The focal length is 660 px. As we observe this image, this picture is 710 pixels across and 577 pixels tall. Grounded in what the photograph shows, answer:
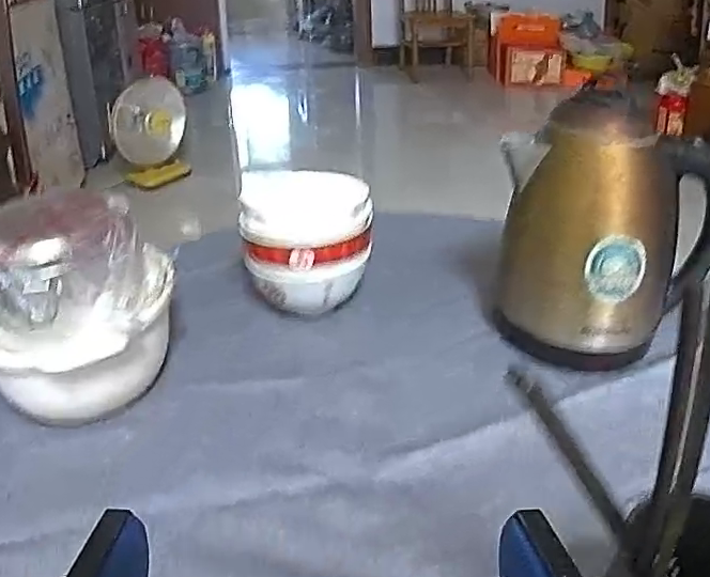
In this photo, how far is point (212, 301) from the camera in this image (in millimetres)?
641

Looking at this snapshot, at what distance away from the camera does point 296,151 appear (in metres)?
2.926

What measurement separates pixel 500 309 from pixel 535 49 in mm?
3891

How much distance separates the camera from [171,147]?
255.4 centimetres

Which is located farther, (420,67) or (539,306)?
(420,67)

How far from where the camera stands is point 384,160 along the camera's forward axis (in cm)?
279.8

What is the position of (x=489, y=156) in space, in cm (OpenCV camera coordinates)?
(60.2, -59.7, 287.5)

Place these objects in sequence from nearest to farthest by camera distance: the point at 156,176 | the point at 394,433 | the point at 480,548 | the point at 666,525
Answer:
the point at 666,525
the point at 480,548
the point at 394,433
the point at 156,176

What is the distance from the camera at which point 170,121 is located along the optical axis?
2.495 metres

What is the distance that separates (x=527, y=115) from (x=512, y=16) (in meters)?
1.001

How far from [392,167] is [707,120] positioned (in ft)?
5.462

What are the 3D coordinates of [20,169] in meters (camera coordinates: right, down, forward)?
(-0.788, -0.300, 1.407)

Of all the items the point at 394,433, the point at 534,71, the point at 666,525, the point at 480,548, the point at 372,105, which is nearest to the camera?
the point at 666,525

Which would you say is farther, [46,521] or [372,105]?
[372,105]

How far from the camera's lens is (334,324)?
604mm

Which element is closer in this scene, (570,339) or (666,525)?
(666,525)

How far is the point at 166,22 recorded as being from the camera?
396.1 cm

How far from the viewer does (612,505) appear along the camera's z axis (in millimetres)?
248

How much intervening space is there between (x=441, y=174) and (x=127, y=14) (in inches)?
85.65

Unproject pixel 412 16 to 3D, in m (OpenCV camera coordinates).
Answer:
(0.405, -1.871, 4.234)

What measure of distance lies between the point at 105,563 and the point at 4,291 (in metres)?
0.386

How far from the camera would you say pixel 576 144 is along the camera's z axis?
47.7 cm

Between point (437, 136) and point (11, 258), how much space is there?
9.361 ft
